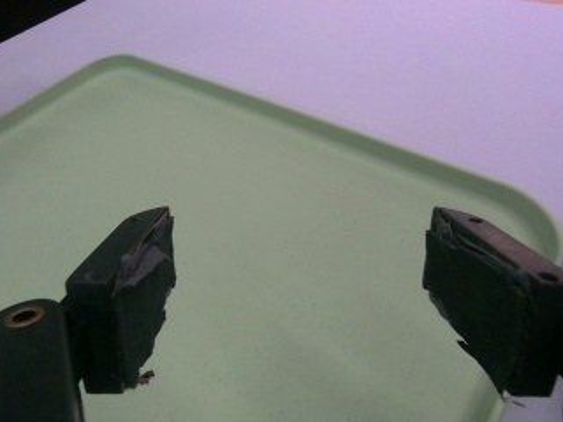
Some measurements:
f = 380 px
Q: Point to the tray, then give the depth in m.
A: (x=247, y=218), 0.22 metres
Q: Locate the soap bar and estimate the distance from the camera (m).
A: not in frame
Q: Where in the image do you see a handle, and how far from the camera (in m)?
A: not in the image
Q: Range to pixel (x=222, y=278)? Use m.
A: around 0.19 metres
